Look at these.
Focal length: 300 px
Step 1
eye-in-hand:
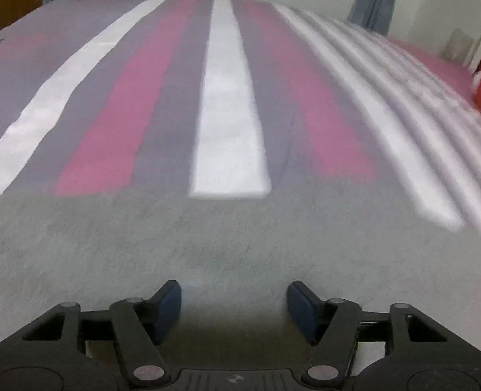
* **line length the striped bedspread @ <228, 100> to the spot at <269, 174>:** 11 cm
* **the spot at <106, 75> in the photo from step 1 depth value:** 28 cm
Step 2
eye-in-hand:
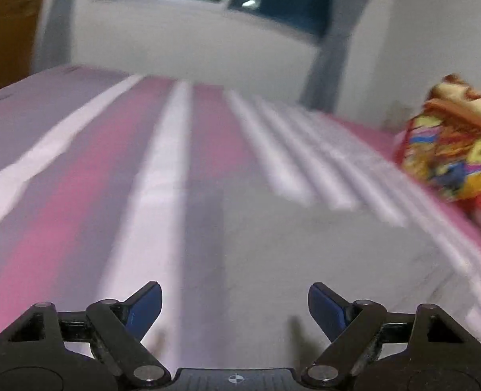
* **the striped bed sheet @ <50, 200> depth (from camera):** 33 cm
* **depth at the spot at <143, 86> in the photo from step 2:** 101 cm
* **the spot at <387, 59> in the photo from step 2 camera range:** 201 cm
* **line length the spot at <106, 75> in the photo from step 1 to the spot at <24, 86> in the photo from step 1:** 10 cm
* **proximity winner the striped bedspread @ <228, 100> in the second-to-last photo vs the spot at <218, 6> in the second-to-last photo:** the striped bedspread @ <228, 100> in the second-to-last photo
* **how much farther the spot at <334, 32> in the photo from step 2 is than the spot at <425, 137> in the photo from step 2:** 92 cm
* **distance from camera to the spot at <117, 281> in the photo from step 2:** 25 cm
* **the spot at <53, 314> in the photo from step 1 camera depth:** 8 cm
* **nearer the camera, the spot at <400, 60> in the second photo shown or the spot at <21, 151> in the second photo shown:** the spot at <21, 151> in the second photo shown
